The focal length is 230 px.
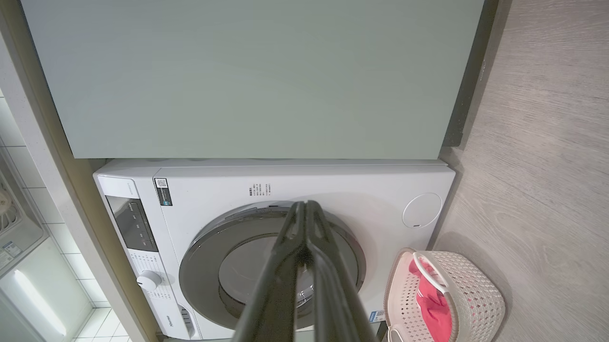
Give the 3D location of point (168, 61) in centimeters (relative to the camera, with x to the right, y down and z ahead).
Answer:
(-25.0, -23.8, 41.5)

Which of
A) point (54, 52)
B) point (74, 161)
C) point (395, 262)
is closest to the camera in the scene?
point (54, 52)

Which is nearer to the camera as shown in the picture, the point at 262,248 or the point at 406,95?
the point at 406,95

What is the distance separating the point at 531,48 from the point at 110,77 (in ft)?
2.656

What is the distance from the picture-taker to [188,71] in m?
0.427

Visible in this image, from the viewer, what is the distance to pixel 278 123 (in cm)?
49.3

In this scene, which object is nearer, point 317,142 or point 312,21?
point 312,21

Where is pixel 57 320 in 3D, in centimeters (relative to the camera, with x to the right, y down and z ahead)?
(-89.9, 46.8, 78.7)

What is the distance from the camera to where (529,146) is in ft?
1.472

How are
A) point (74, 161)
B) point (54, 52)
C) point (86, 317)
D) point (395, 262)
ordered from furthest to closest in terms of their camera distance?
point (86, 317), point (395, 262), point (74, 161), point (54, 52)

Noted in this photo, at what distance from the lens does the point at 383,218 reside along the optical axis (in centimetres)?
63.5

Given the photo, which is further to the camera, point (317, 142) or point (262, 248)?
point (262, 248)

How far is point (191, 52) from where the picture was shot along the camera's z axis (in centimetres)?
41.5

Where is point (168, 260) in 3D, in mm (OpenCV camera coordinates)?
(-364, 182, 612)

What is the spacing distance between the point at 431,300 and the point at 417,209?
233 millimetres

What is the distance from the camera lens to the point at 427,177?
0.595 meters

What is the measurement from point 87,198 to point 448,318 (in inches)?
34.47

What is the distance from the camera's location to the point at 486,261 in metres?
0.550

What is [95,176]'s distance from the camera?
0.502m

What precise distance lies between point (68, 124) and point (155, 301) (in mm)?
544

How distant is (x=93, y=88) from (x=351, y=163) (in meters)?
0.547

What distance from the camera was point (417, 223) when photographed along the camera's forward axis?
66.2 cm

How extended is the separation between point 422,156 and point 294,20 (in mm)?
414
